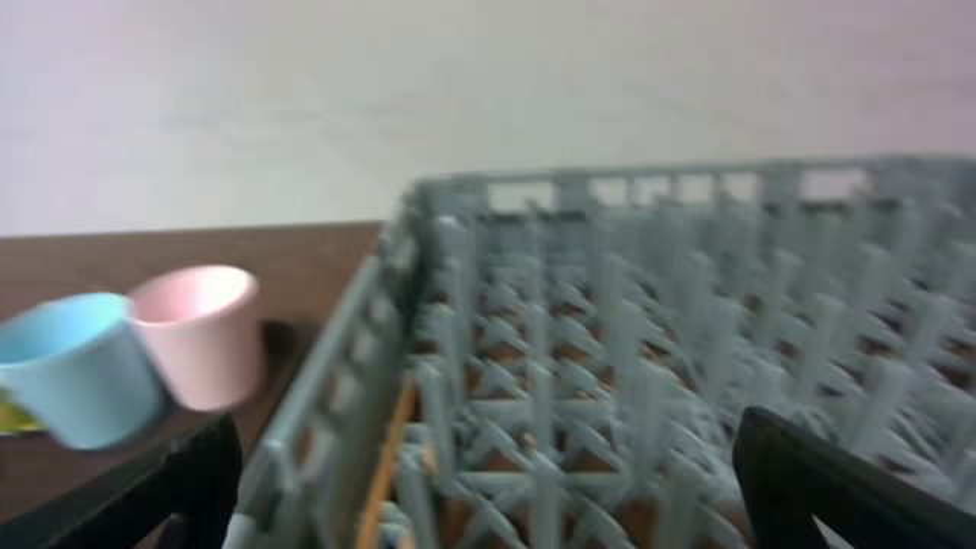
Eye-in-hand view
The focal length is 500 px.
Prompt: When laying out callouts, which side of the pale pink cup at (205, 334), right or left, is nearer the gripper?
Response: right

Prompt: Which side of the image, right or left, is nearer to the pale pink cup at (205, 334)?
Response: left

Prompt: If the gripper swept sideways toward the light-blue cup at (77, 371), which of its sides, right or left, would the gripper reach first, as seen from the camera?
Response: right

